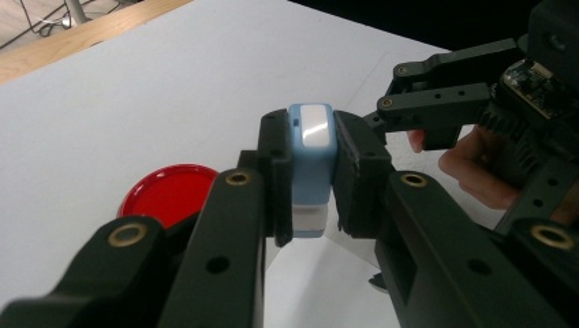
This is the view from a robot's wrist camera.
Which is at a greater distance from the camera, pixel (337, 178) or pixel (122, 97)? pixel (122, 97)
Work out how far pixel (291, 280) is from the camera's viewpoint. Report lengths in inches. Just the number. 7
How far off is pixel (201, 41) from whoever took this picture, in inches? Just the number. 15
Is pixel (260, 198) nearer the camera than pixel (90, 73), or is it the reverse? pixel (260, 198)
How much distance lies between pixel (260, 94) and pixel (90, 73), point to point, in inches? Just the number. 7
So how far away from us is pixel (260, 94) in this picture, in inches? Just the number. 12
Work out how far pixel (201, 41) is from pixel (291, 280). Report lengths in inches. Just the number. 12
